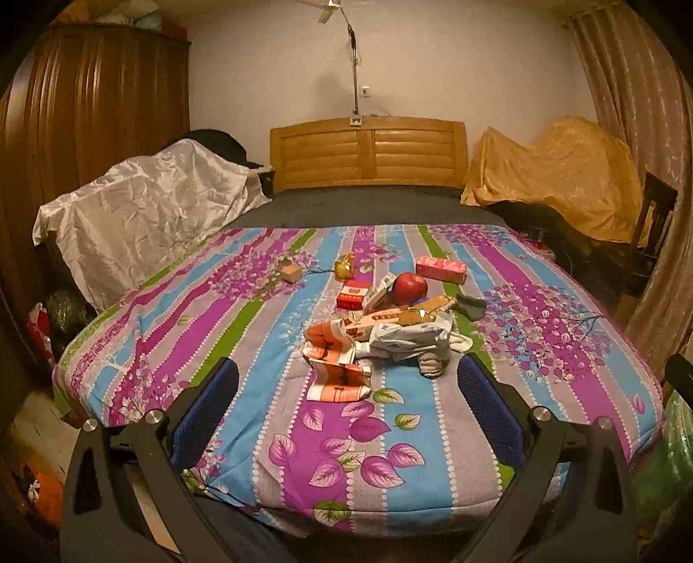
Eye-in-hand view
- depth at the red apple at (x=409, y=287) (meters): 0.542
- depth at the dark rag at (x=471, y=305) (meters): 0.513
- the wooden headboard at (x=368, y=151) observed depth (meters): 1.774
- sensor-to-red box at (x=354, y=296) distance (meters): 0.560
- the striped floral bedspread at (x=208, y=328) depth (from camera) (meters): 0.505
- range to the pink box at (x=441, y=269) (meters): 0.647
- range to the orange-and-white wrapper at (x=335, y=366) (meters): 0.359
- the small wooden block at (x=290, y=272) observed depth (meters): 0.684
